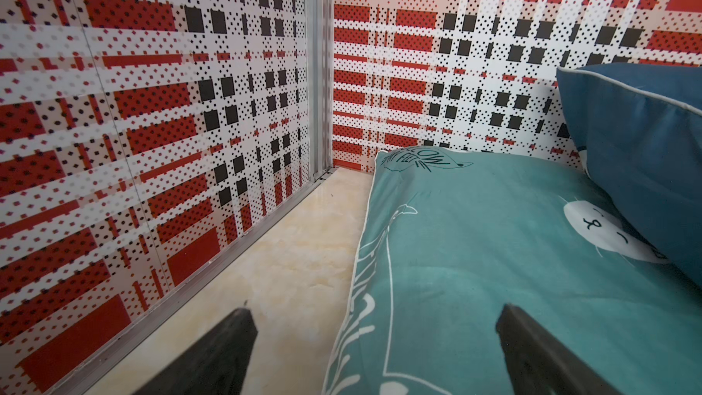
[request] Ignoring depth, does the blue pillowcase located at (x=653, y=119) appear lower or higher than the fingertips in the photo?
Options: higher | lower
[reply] higher
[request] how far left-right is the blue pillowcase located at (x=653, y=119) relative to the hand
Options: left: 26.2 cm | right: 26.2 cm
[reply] right: 26.2 cm
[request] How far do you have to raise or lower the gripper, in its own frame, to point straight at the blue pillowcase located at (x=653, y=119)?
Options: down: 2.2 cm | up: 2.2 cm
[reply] up: 2.2 cm
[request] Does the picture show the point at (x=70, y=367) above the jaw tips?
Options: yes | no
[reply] no
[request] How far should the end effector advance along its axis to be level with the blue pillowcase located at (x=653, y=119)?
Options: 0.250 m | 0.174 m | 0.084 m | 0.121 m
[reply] 0.174 m
